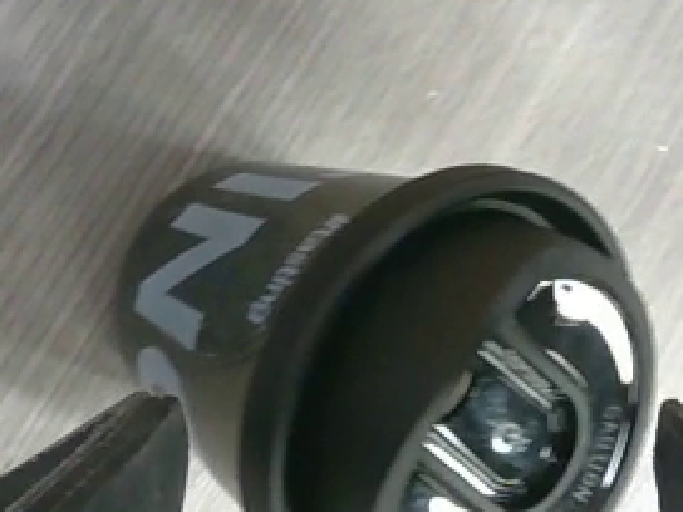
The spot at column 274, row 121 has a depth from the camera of 249 millimetres.
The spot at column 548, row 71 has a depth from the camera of 301 millimetres.
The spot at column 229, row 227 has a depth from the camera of 196 millimetres.
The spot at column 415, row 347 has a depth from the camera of 148 millimetres.
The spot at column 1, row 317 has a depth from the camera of 220 millimetres.
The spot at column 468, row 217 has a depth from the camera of 164 millimetres.
